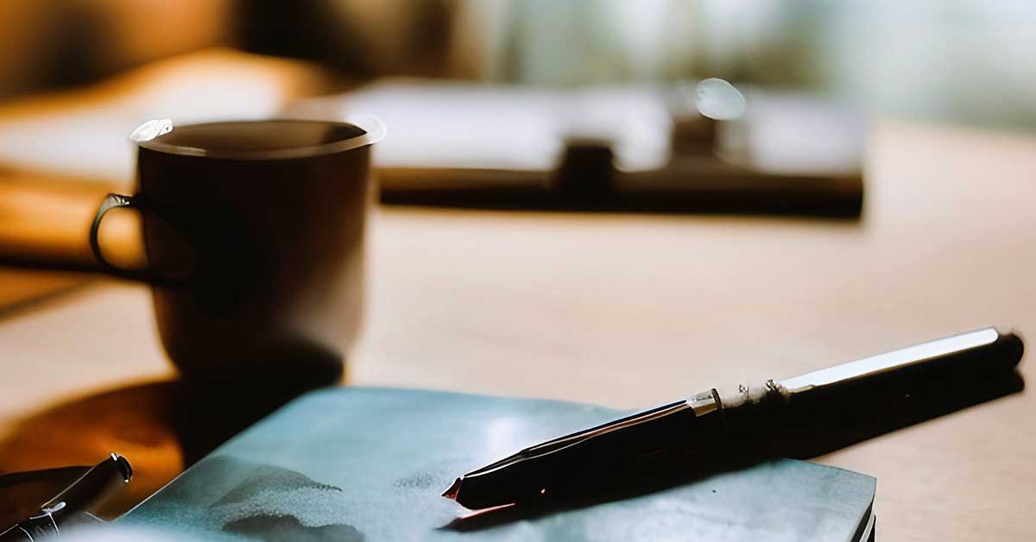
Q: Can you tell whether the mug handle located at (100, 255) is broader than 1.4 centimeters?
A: yep
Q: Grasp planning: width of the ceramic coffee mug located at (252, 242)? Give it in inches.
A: I'd put it at 4 inches.
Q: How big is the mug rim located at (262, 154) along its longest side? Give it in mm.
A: It's about 84 millimeters long.
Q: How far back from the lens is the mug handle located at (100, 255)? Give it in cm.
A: It's about 51 centimeters away.
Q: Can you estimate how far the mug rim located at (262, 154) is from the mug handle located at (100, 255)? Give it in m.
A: Just about 0.07 meters.
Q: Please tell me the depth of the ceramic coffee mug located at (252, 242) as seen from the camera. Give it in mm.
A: Close to 506 millimeters.
